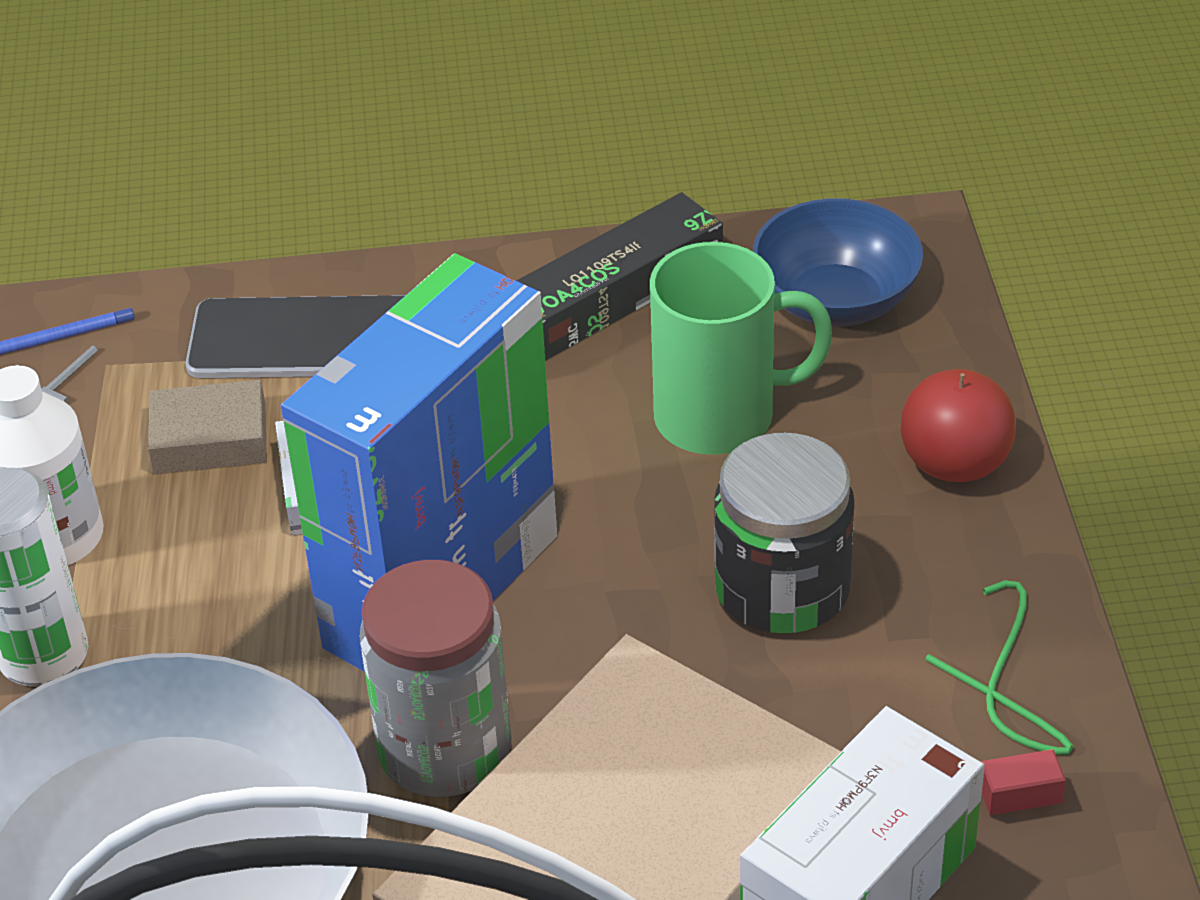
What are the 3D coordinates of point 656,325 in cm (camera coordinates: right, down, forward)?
(3.4, -7.6, 154.3)

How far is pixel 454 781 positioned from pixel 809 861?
21.8cm

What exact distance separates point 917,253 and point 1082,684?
345 mm

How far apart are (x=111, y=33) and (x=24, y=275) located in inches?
18.78

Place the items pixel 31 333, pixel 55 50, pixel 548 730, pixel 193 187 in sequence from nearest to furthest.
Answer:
1. pixel 548 730
2. pixel 31 333
3. pixel 193 187
4. pixel 55 50

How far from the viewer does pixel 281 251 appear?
2.951 metres

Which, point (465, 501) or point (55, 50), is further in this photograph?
point (55, 50)

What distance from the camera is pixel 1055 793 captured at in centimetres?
137.8

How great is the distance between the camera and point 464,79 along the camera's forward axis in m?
3.177

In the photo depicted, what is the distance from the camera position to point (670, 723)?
1.403 metres

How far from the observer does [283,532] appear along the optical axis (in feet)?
5.098

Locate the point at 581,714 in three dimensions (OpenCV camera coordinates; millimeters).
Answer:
(-10, 147, 1410)

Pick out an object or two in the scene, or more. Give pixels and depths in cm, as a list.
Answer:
- jar [783,533]: 142.0 cm
- can [35,587]: 141.4 cm

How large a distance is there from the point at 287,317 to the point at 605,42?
161.2 centimetres

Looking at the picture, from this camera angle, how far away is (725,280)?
158.2 cm

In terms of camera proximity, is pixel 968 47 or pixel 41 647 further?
pixel 968 47

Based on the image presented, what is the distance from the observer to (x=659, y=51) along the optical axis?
3204 mm

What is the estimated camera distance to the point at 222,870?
3.638ft
